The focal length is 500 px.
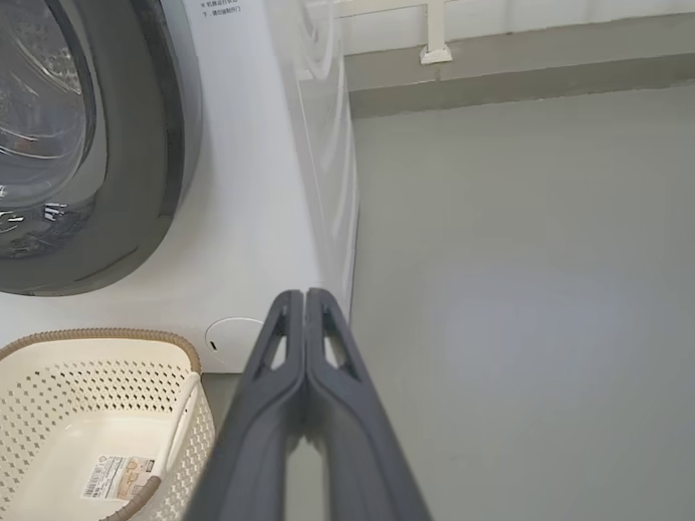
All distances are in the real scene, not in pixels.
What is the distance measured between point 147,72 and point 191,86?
0.120 ft

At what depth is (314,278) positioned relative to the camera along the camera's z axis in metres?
0.483

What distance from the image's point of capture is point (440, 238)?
0.794 m

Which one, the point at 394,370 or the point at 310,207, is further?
the point at 394,370

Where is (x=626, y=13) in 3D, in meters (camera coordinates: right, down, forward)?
(0.652, -0.581, 1.179)

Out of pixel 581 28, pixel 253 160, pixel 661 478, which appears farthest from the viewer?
pixel 581 28

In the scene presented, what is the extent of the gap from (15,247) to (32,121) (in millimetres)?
122

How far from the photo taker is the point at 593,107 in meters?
1.060

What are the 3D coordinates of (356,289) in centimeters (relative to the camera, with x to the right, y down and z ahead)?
(0.9, 4.1, 72.2)

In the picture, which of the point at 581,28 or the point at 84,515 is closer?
the point at 84,515

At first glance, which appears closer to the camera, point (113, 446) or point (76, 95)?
point (76, 95)

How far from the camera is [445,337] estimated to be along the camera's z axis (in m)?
0.643

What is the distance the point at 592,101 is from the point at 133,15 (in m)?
1.051

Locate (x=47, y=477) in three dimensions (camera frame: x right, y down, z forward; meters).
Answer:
(-0.350, 0.256, 0.551)

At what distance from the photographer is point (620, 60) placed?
1.074 m

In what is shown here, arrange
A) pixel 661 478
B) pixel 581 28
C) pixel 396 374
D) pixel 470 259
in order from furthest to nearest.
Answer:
pixel 581 28, pixel 470 259, pixel 396 374, pixel 661 478

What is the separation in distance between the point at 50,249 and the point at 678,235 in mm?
796

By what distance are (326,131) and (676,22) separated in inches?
42.83

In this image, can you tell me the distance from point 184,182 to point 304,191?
0.102 m

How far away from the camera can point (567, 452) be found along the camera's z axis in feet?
1.703

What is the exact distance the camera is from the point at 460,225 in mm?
812

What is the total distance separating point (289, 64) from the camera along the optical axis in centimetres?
36.1

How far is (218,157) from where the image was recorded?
0.394 metres
